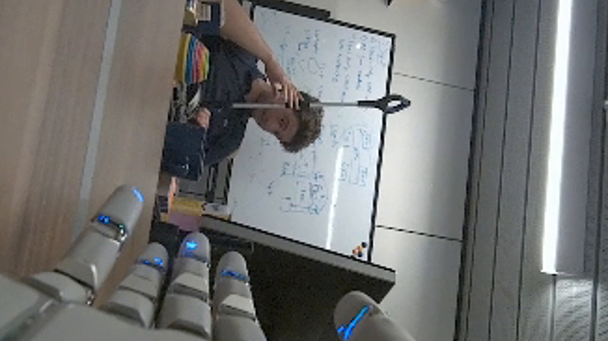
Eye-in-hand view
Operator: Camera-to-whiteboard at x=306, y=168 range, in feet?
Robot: 7.0 ft
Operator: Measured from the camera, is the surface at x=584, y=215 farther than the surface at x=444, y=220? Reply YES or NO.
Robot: NO
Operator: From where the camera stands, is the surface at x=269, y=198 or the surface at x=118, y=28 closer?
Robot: the surface at x=118, y=28
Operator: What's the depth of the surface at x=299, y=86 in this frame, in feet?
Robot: 7.2 ft
